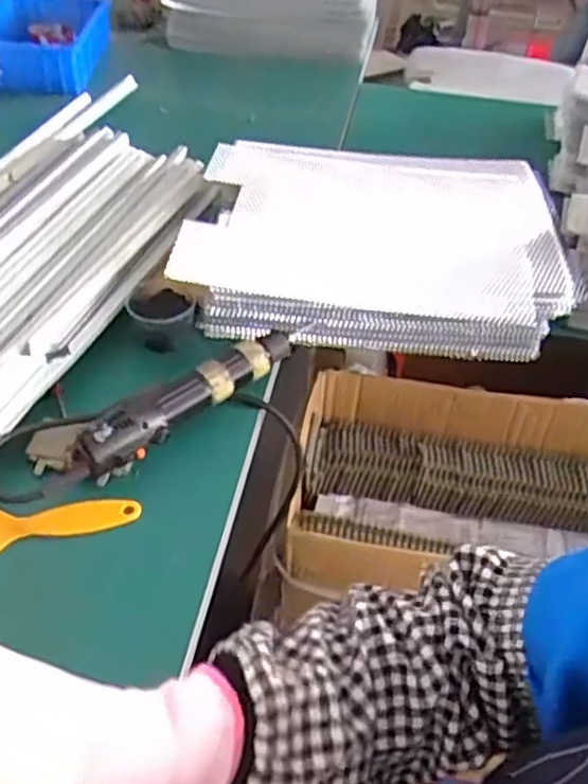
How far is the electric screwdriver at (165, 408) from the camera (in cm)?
64.6
